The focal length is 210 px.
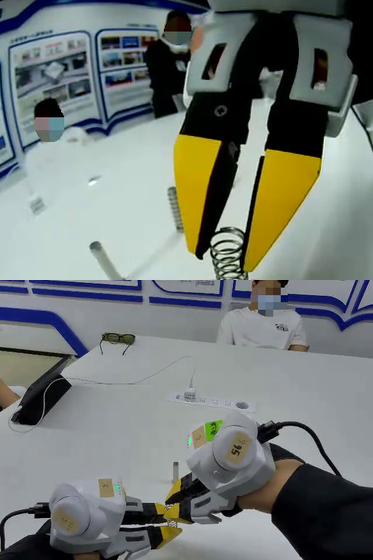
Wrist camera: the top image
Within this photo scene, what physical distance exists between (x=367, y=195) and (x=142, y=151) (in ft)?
1.959

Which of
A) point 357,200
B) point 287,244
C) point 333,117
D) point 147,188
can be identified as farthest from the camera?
point 147,188

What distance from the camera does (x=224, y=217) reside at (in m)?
0.251

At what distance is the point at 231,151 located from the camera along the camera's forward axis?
0.281ft

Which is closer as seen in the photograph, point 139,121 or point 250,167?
point 250,167

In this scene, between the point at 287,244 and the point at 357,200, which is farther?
the point at 357,200

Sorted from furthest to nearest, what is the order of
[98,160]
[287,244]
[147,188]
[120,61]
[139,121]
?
1. [139,121]
2. [120,61]
3. [98,160]
4. [147,188]
5. [287,244]

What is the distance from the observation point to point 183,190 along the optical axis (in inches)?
3.12

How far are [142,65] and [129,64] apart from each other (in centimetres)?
19.6

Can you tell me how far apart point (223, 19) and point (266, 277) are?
20.5 centimetres

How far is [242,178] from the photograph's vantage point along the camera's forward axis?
346 millimetres

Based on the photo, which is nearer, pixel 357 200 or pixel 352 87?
pixel 352 87

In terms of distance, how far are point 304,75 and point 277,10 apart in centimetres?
4.8

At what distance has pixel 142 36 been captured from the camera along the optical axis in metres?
2.503

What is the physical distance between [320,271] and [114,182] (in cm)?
42.6

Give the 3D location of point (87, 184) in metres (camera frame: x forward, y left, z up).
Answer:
(0.471, 0.250, -0.097)

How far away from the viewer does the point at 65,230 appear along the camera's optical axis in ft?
0.955

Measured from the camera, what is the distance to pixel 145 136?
0.875 m

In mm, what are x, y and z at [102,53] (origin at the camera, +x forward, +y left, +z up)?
(2154, 992, 1024)

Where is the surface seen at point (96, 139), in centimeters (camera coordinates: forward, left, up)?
(221.0, 102.0, 4.6)

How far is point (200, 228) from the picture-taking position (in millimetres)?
74

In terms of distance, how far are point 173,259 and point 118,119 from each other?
2.381 m

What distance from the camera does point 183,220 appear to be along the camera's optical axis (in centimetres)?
7.7
